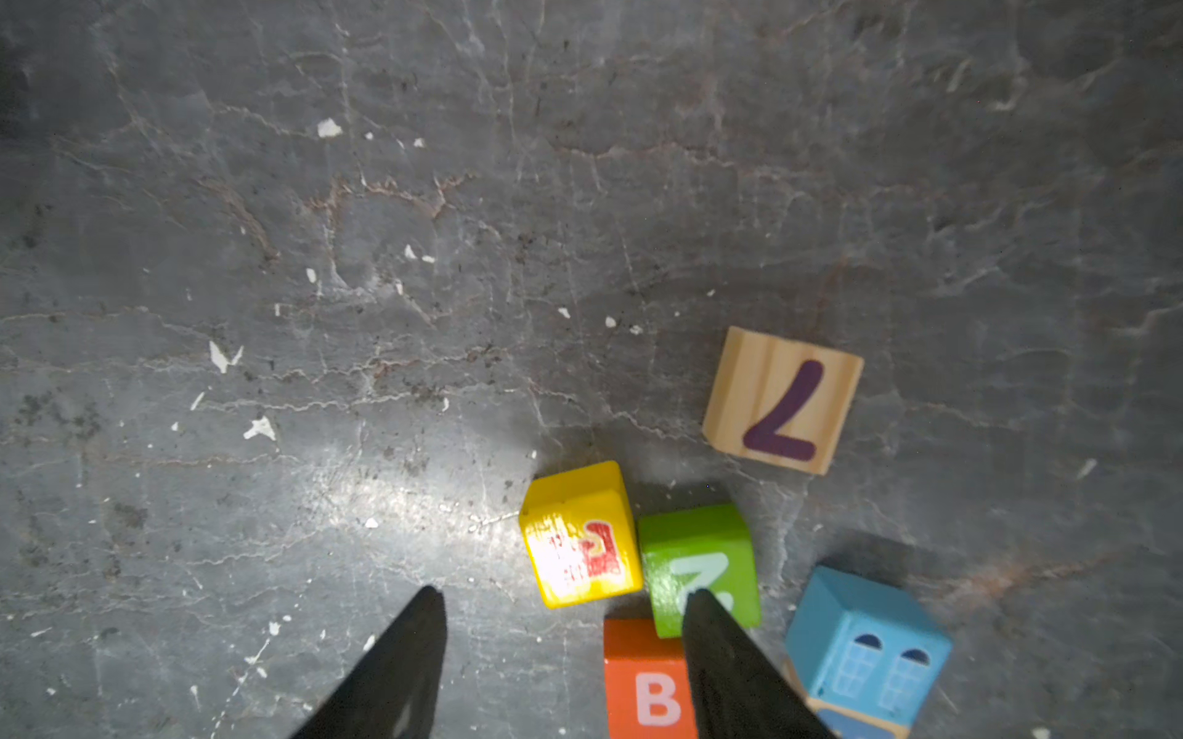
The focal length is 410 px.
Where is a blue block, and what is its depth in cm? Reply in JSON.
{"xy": [869, 648], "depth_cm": 11.1}
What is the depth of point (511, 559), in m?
0.14
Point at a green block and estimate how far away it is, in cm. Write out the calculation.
Pixel: (696, 545)
Opposite edges: (645, 578), (754, 563)
Size in pixels = √((754 - 645)² + (578 - 563)²) = 110 px
Physical size ≈ 3.0 cm
Distance from the camera = focal length · physical size / size in pixels = 410 · 3.0 / 110 = 11.2 cm
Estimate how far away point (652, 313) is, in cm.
11.7
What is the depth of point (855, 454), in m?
0.12
